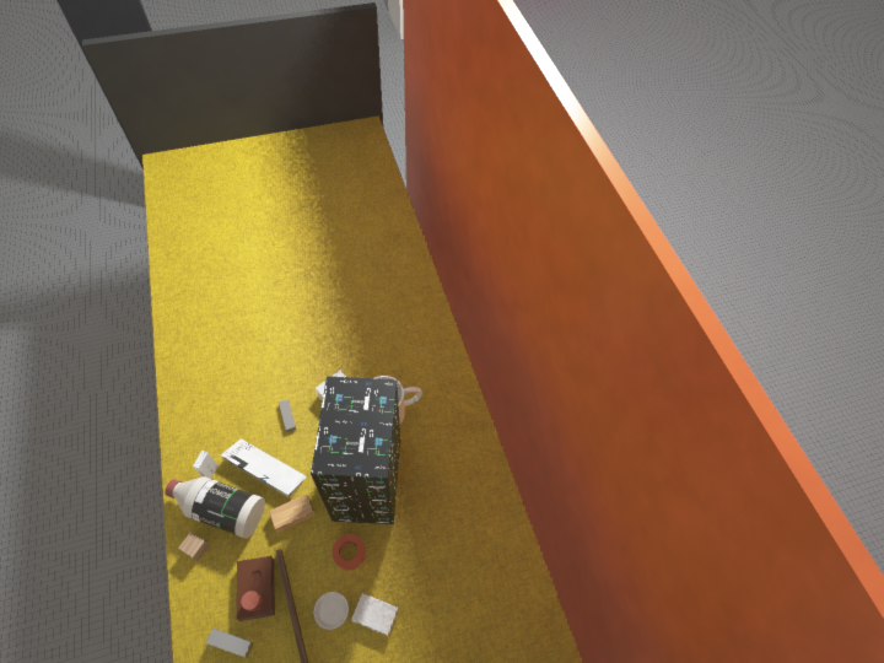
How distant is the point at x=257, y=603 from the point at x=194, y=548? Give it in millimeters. around 148 millimeters
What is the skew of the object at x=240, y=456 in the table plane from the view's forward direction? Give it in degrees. around 65 degrees
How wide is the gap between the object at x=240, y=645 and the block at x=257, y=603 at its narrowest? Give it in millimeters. around 21 millimeters
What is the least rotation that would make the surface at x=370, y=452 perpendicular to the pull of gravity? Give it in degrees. around 0 degrees
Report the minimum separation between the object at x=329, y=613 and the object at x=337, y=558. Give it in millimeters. around 37 millimeters
